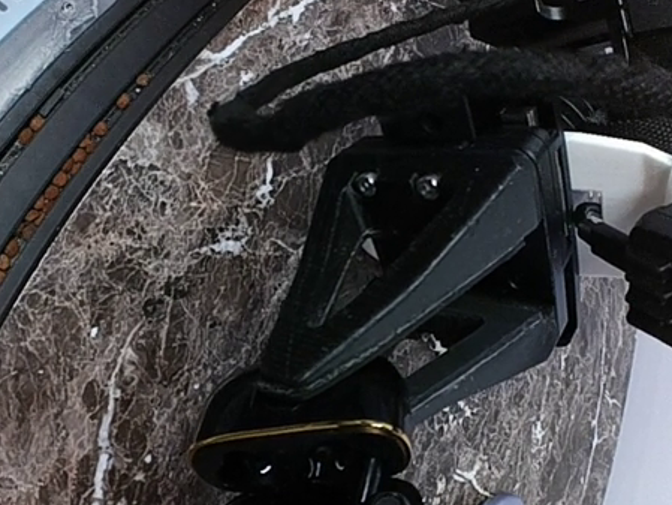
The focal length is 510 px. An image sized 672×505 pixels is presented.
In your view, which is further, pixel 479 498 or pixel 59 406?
pixel 479 498

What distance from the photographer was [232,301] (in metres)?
0.29

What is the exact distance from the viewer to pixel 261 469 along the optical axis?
0.11 metres

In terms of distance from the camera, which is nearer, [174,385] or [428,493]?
[174,385]

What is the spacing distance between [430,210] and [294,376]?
0.06m

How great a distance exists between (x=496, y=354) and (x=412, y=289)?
0.04 m

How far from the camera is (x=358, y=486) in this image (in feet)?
0.33

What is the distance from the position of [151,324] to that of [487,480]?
32.8 centimetres

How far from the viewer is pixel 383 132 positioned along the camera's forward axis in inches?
6.42

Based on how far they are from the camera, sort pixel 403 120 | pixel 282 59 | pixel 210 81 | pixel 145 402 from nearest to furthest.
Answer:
1. pixel 403 120
2. pixel 145 402
3. pixel 210 81
4. pixel 282 59

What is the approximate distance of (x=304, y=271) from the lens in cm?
13.4

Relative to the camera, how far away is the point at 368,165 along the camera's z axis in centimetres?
14.7

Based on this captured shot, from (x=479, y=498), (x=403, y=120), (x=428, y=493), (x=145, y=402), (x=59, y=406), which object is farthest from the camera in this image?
(x=479, y=498)

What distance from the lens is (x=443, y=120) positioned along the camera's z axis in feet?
0.46

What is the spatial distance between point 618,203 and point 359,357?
0.09m

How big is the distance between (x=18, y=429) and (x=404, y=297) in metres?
0.20

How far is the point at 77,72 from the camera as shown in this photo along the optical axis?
24.0cm

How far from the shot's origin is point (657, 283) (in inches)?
4.28

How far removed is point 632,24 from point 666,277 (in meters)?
0.12

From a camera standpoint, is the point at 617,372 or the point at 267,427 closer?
the point at 267,427

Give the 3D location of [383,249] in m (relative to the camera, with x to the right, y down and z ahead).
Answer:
(0.014, -0.001, 0.154)

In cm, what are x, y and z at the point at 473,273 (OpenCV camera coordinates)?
(3.3, 0.5, 12.0)

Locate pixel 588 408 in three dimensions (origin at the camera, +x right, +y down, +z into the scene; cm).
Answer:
(31.2, 19.2, 56.1)
